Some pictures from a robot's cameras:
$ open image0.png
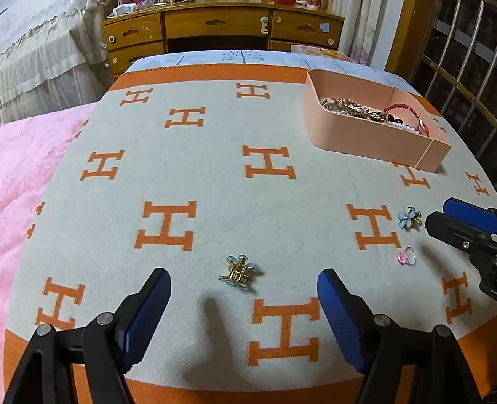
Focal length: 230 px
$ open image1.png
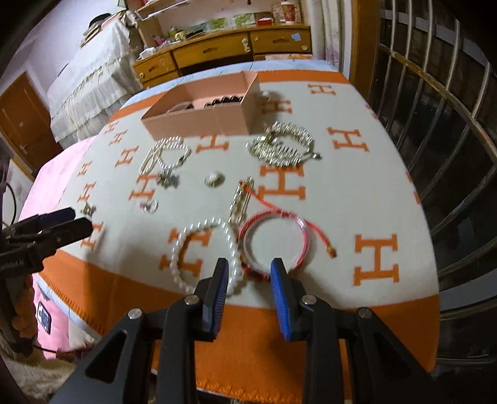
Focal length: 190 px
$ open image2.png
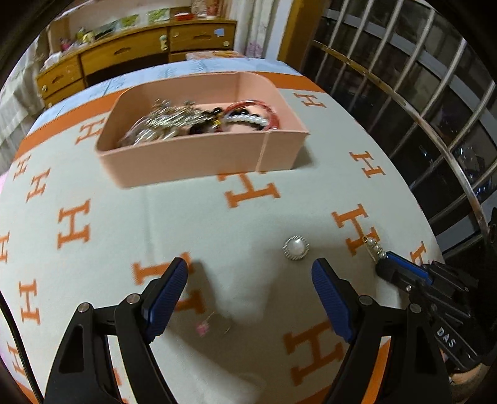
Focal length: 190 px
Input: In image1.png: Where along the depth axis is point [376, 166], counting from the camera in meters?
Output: 0.173
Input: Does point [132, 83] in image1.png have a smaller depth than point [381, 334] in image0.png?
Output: nope
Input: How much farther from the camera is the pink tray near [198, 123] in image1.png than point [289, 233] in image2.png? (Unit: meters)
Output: 0.076
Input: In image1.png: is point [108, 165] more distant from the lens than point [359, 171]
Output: yep
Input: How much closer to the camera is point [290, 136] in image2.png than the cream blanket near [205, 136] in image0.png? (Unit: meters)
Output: 0.097
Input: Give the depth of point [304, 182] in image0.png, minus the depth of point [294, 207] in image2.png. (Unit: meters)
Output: 0.044
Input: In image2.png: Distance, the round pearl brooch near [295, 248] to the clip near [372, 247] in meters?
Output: 0.081
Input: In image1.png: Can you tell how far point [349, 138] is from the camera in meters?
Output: 0.199
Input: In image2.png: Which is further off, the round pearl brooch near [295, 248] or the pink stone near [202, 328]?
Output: round pearl brooch
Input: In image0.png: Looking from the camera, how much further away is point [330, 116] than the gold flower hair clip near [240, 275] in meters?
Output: 0.060
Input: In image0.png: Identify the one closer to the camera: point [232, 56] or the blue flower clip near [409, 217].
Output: blue flower clip near [409, 217]
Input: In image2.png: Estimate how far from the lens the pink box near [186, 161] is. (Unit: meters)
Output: 0.143
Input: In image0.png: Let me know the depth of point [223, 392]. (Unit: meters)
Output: 0.105
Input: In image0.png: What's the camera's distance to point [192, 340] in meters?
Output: 0.124
